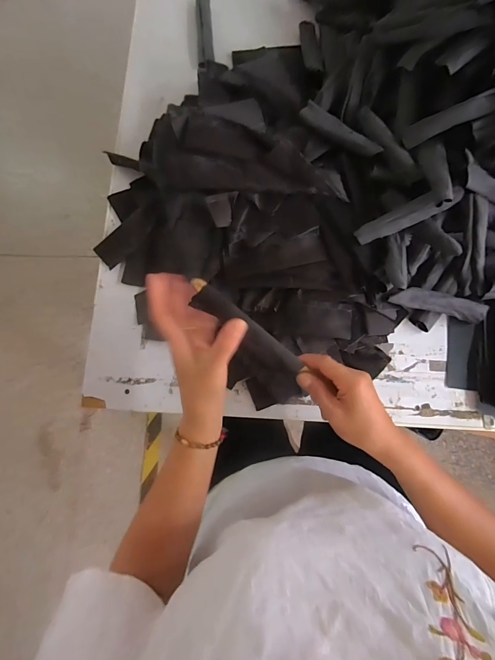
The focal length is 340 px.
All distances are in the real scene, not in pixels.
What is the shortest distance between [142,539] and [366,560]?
0.229m

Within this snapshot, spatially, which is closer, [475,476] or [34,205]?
[475,476]

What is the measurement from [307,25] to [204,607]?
86.0cm

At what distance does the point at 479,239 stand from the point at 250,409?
1.364 ft

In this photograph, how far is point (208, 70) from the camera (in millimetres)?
528

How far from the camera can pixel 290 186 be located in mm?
507

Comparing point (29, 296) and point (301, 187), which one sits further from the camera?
point (29, 296)

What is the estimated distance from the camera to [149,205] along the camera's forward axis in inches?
21.07

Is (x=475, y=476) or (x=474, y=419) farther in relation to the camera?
(x=475, y=476)

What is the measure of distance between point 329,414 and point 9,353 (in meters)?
1.633

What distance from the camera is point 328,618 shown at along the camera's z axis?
220 millimetres

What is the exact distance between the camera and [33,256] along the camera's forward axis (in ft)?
5.417

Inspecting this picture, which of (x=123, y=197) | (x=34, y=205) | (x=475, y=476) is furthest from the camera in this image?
(x=34, y=205)

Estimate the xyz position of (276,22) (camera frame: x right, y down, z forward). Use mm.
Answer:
(56, -592, 646)

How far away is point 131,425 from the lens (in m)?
1.297

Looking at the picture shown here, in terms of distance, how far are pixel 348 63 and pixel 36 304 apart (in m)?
1.631

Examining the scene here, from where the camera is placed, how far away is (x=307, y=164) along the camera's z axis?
50.6cm

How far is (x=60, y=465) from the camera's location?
1.265 m

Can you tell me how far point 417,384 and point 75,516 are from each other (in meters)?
1.332

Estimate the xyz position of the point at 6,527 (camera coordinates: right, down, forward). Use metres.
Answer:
(-1.042, 0.853, 1.450)

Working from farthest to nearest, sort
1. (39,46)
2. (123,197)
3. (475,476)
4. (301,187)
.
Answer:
(39,46)
(475,476)
(123,197)
(301,187)

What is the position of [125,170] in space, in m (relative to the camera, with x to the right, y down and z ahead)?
(-0.216, -0.282, 0.593)

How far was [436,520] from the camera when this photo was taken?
37.3 centimetres
